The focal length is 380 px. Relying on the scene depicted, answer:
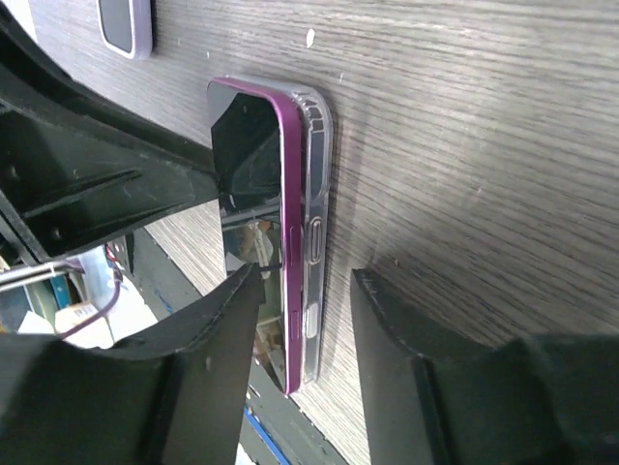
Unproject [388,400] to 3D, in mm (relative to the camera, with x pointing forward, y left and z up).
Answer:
(74, -15, -33)

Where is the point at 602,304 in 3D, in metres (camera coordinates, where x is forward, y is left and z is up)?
(0.090, -0.070, -0.017)

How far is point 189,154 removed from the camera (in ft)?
0.630

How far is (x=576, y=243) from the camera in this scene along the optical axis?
0.090 meters

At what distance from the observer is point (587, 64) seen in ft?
0.263

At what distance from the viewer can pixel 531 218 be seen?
0.097 meters

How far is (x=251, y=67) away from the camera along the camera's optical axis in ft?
0.555

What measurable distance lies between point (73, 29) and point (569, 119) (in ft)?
1.482

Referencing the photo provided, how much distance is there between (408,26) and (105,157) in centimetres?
13.0

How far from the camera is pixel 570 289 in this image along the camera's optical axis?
9.4 centimetres

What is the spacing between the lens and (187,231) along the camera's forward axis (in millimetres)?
280

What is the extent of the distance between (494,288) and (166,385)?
0.093 metres

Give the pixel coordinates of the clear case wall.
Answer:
(317, 194)

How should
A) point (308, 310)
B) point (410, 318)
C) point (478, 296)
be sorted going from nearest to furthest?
point (410, 318) < point (478, 296) < point (308, 310)

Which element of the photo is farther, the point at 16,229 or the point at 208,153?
the point at 208,153

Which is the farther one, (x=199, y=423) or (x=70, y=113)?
(x=70, y=113)

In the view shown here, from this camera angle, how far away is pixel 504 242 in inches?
4.08

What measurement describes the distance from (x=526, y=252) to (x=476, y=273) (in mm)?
16
